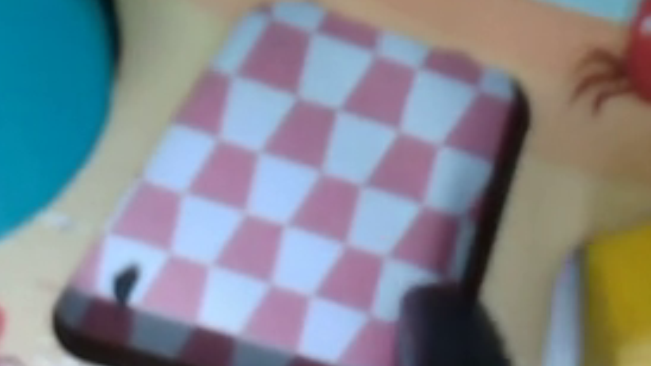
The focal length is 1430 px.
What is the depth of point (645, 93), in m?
0.105
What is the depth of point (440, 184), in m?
0.110
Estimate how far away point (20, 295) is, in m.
0.105
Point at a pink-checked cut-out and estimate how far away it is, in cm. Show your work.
Position in the image: (329, 169)
Opposite edges: (147, 161), (477, 275)
Span in the image = √((477 - 147)² + (275 - 161)²) = 349 px
Physical span ≈ 2.8 cm
Distance from the camera = focal length · physical span / span in the image = 1430 · 2.8 / 349 = 11.5 cm
